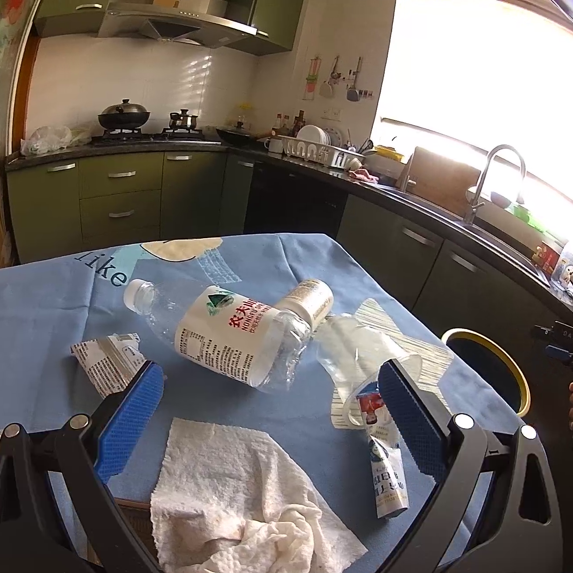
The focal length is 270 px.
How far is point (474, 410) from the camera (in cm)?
21.7
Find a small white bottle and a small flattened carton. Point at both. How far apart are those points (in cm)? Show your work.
Small white bottle: pixel (311, 300), depth ≈ 26.7 cm
Small flattened carton: pixel (383, 462), depth ≈ 14.5 cm
Gap in the image plane ≈ 11.3 cm
Depth gap = 26.7 - 14.5 = 12.2 cm
Straight-line distance = √(gap in the image plane² + depth gap²) = √(11.3² + 12.2²) = 16.6 cm
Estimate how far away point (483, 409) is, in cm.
21.8
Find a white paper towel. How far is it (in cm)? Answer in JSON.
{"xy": [240, 485], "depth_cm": 14.4}
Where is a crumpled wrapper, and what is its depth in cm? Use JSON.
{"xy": [107, 362], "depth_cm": 17.6}
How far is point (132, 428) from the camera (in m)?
0.076
